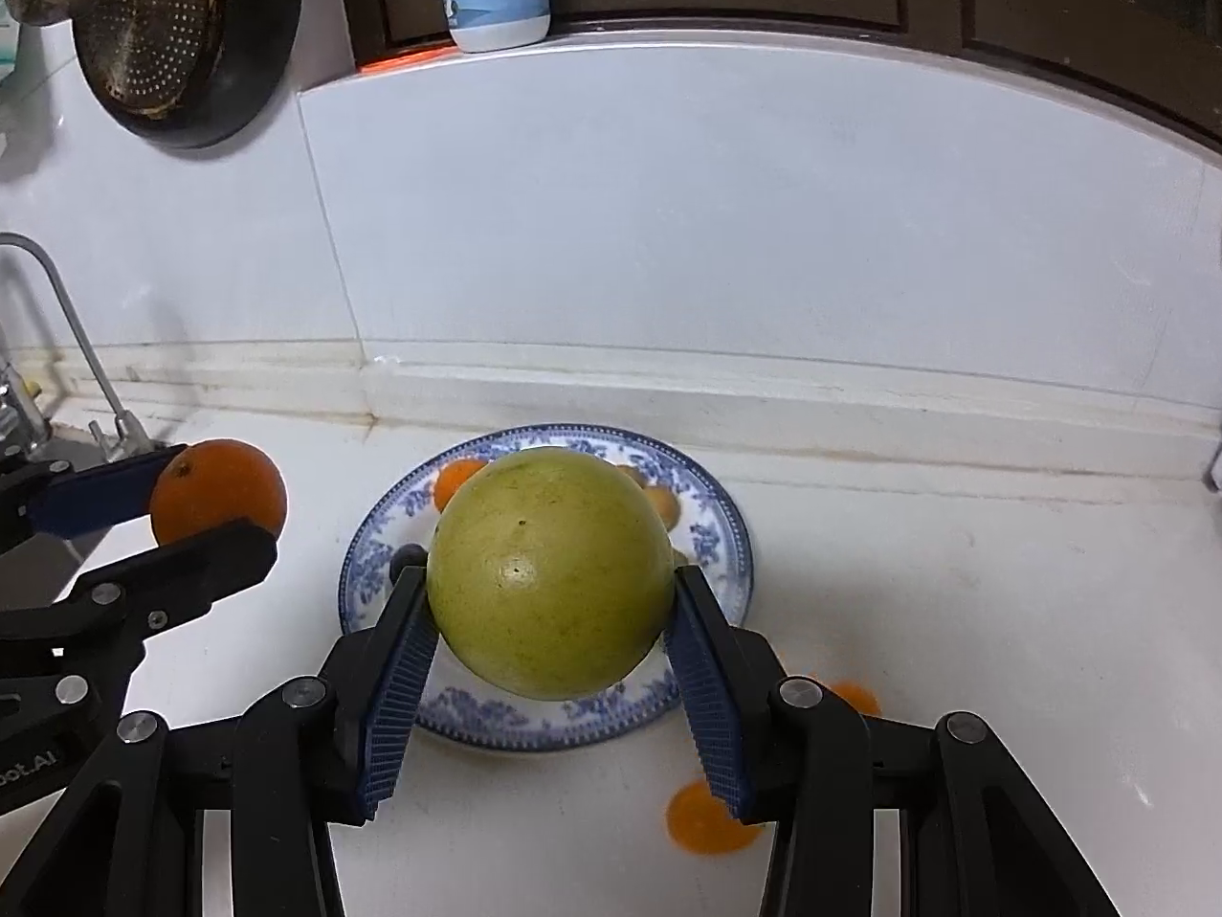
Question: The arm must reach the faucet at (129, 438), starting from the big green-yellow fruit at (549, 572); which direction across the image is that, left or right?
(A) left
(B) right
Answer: A

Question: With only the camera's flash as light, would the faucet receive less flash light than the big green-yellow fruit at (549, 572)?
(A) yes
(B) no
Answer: A

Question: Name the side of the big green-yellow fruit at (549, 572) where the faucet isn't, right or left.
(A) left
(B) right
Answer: B

